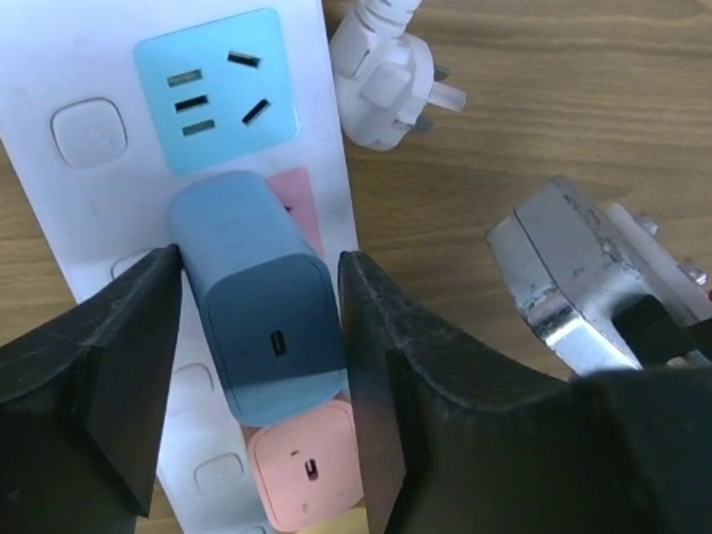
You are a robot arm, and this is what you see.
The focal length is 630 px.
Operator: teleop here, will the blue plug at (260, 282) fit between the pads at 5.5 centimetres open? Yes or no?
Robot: yes
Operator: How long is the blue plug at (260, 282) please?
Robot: 5.6 centimetres
